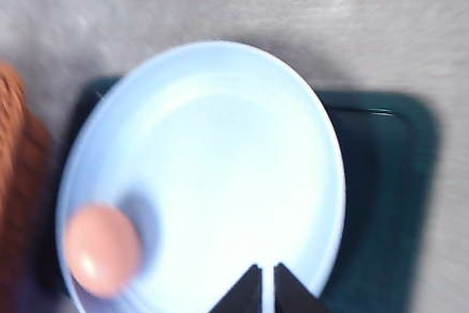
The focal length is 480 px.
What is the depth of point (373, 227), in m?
0.271
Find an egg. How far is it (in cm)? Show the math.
Position in the image: (101, 243)
Edges: (68, 220), (133, 276)
Span in pixels = sqrt((133 - 68)**2 + (276 - 220)**2) = 86 px
Physical span ~ 5.3 cm
Depth = focal length * physical span / span in pixels = 480 * 5.3 / 86 = 29.6 cm
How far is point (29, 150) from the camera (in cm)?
35.0
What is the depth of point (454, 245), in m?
0.256
